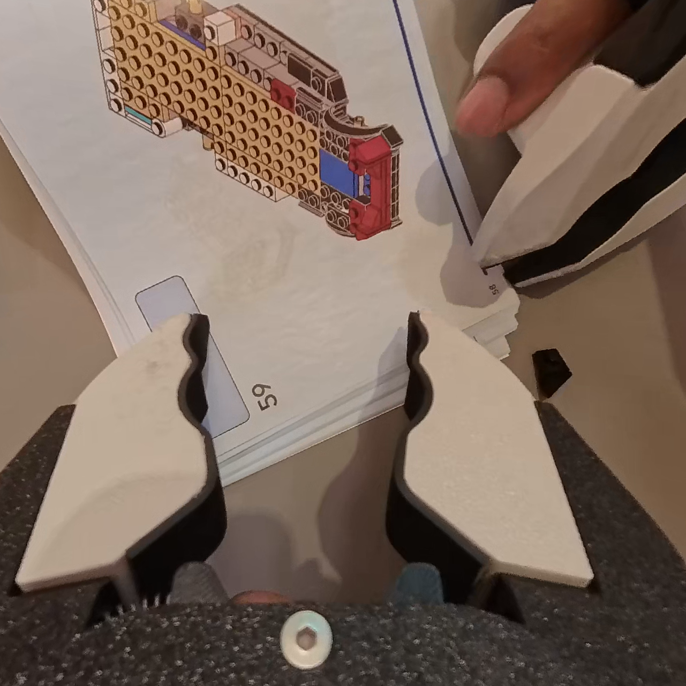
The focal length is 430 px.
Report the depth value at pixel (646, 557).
0.065 meters
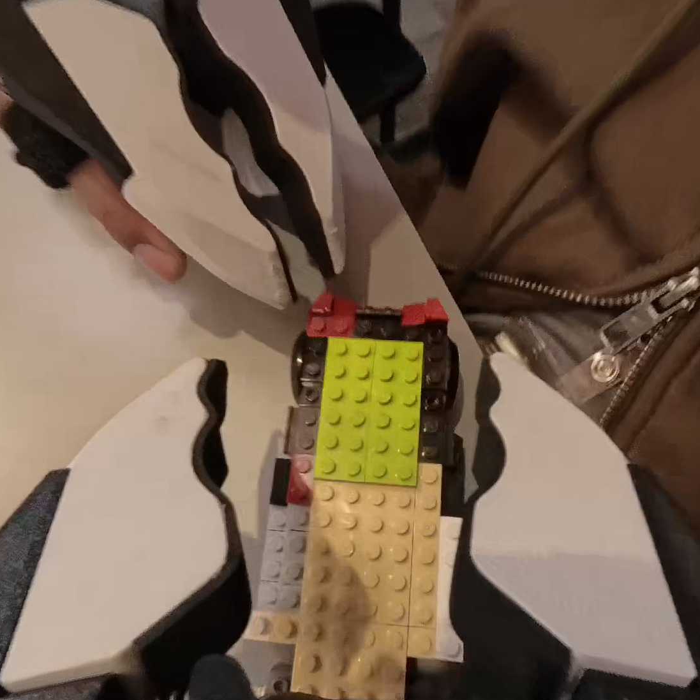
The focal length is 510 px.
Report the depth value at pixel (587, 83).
0.172 meters
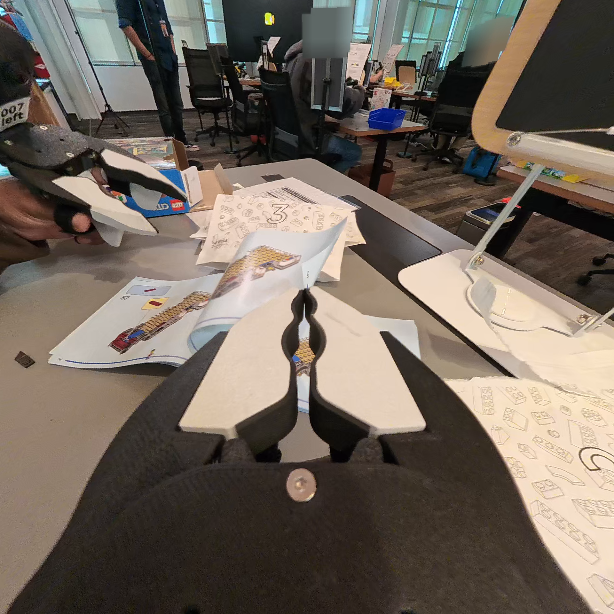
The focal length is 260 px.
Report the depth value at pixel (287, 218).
0.349 meters
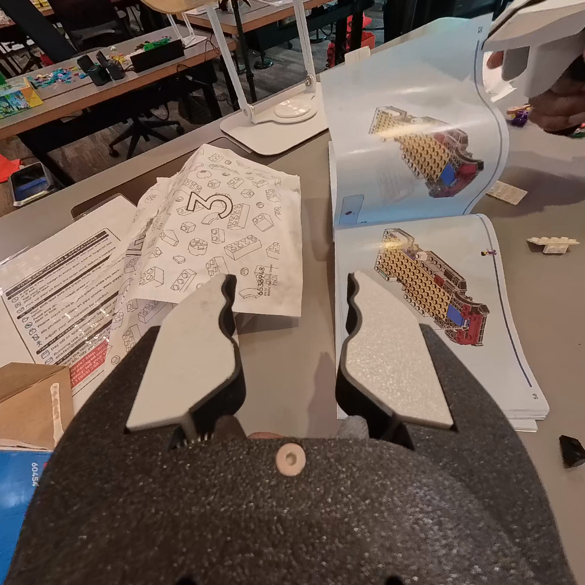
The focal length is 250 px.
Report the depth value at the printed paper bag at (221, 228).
0.219 meters
